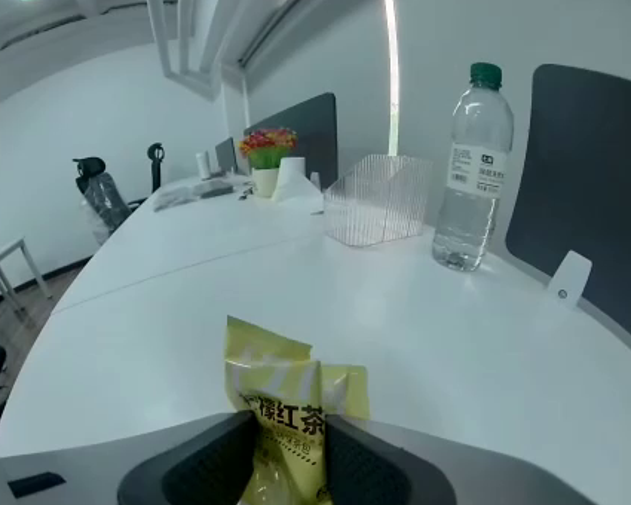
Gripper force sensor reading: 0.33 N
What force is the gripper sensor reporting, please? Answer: 0.33 N
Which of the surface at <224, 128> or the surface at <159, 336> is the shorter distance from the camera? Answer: surface at <159, 336>
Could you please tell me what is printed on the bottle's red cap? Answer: The cap is actually green.
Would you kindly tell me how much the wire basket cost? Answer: I'm sorry, but I can't tell its price from a photo.
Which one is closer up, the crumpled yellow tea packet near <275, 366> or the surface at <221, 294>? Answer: crumpled yellow tea packet near <275, 366>
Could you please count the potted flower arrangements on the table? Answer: There is one potted flower arrangement on the table.
